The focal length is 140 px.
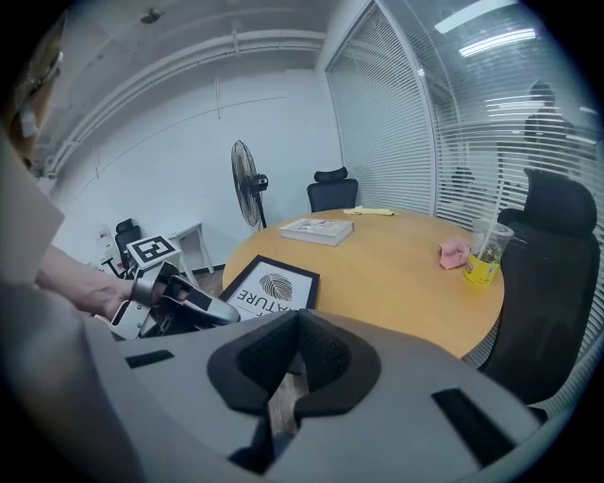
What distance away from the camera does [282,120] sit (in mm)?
1435

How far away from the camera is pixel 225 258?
73.58 inches

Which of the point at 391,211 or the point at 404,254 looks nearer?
the point at 404,254

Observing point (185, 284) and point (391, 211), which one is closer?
point (185, 284)

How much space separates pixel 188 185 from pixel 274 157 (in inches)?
45.60

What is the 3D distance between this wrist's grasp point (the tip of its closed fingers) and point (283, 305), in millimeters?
142

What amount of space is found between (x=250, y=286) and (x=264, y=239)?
0.411 m

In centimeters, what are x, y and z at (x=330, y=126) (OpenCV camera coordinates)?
(34.9, -133.4, 145.2)

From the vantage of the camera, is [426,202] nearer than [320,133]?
Yes

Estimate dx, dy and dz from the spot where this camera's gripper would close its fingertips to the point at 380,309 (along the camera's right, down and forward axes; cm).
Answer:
(14.3, 7.2, 10.6)

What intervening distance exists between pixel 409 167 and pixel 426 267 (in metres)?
0.802

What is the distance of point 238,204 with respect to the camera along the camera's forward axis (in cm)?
168.0

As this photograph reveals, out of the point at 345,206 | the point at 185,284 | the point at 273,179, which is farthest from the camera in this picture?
the point at 273,179

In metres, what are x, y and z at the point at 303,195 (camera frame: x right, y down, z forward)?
(0.020, -0.516, 1.719)

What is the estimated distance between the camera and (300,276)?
300 mm

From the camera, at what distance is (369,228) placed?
1.874ft

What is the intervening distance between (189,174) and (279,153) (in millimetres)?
1183

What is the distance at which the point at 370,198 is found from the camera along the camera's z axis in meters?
1.229

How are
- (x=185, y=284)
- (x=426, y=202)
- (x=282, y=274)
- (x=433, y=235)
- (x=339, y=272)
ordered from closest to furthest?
(x=185, y=284) < (x=282, y=274) < (x=339, y=272) < (x=433, y=235) < (x=426, y=202)

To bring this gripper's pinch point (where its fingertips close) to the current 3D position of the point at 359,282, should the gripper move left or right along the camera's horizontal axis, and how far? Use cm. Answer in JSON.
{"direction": "right", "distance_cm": 13.0}

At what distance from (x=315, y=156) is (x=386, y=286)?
1690 millimetres

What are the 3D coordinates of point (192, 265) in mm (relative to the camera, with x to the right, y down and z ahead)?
(-1598, 409, 1764)

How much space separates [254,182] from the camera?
1214 mm

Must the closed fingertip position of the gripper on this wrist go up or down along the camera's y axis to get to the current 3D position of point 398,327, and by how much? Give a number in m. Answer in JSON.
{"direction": "down", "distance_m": 0.086}

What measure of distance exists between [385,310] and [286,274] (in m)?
0.202

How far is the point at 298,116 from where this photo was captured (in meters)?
1.427

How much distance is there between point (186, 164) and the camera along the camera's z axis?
139.7 centimetres
